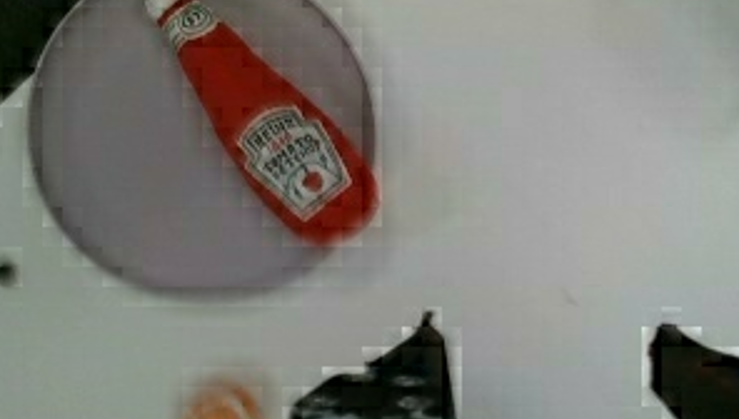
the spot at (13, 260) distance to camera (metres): 0.557
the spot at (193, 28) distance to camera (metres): 0.520
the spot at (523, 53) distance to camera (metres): 0.562
